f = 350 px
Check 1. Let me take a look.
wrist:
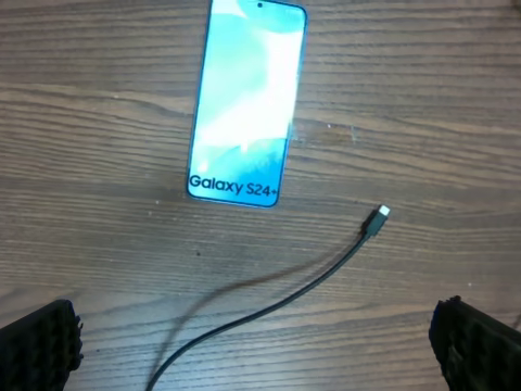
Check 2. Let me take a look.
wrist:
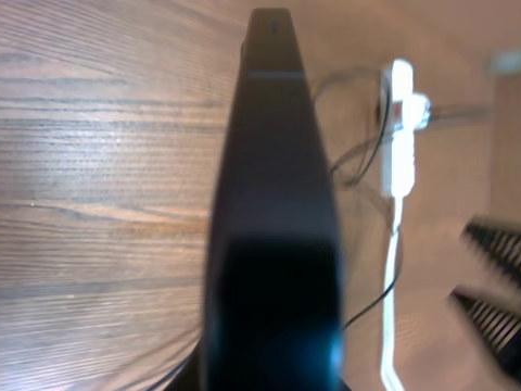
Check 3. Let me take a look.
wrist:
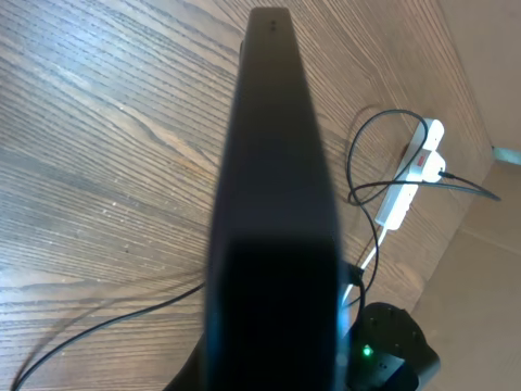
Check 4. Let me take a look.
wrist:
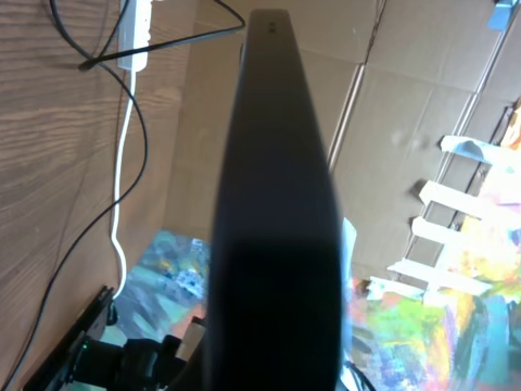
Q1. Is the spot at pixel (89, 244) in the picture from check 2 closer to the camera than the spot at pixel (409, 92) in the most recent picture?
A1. Yes.

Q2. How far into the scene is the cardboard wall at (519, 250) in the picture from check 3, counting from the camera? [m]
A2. Around 0.875 metres.

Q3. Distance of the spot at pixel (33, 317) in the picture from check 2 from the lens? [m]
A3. Around 0.289 metres.

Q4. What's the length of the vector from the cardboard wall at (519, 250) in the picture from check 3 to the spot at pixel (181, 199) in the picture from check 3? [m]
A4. Around 0.885 metres.

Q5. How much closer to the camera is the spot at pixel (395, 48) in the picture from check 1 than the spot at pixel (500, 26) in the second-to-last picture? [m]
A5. 0.246 metres.

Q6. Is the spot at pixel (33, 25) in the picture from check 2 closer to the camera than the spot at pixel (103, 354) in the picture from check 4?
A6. Yes.

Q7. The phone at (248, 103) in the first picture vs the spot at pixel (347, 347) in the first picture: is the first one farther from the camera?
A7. No.

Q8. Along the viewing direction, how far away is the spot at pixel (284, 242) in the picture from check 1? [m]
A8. Around 0.300 metres.

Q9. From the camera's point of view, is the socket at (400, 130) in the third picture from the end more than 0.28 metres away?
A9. Yes.

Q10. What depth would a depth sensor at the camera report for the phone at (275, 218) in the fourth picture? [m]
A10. Around 0.051 metres.

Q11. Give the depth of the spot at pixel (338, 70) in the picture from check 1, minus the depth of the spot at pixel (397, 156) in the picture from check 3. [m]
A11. -0.334 metres.

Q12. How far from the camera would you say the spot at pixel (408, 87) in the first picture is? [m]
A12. Around 0.295 metres.

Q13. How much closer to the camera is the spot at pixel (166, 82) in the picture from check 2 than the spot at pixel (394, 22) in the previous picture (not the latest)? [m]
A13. 0.136 metres.

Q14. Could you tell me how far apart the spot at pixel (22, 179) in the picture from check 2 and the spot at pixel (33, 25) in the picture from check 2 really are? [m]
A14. Around 0.128 metres.

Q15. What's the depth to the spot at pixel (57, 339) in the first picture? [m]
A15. Around 0.085 metres.

